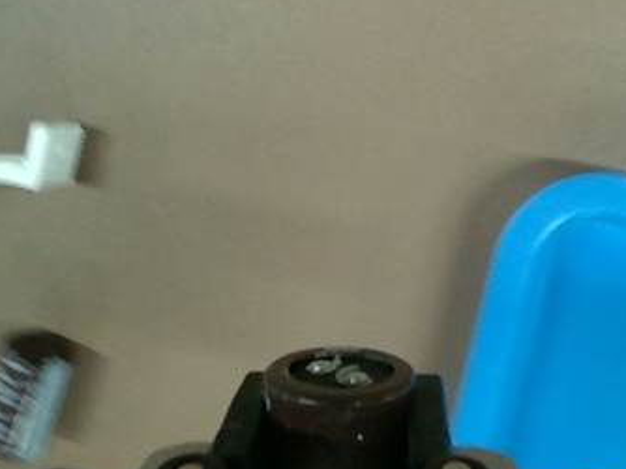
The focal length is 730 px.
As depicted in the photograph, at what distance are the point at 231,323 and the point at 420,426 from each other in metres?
0.188

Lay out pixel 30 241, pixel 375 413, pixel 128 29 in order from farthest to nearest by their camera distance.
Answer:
pixel 30 241 > pixel 128 29 > pixel 375 413

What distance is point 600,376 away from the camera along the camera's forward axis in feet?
0.943

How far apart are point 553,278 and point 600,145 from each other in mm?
55

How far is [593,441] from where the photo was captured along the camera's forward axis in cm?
29.5

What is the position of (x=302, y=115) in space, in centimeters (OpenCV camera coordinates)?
(-0.4, -4.8, 29.0)

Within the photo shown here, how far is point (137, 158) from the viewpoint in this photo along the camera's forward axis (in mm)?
309

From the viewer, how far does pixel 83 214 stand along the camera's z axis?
12.64 inches

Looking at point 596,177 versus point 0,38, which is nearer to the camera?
point 596,177

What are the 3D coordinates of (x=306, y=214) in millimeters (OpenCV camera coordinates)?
(-2, -9, 300)

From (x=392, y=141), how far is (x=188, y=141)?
8.4cm

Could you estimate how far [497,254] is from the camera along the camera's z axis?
255mm

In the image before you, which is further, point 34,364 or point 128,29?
point 34,364

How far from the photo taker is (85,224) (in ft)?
1.056

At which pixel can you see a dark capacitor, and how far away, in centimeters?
(338, 449), 13.3 centimeters

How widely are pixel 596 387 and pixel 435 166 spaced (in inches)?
4.36

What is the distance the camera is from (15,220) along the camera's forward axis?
0.329m

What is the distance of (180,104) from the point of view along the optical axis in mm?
299
